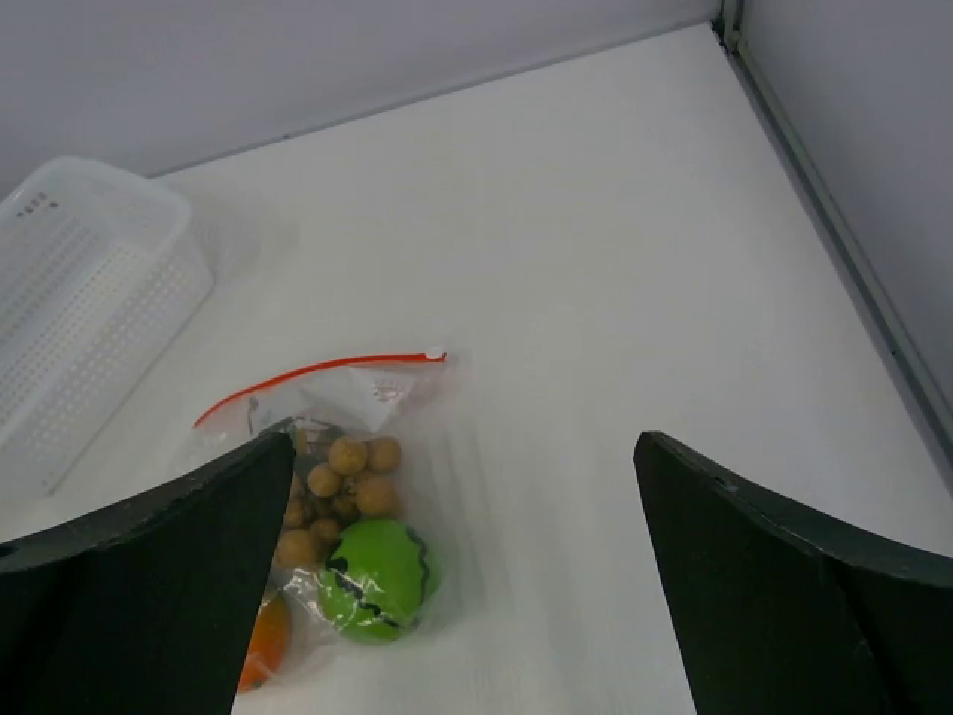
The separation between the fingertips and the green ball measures 255 millimetres.
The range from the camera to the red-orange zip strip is 533 millimetres.
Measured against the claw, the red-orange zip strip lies left.
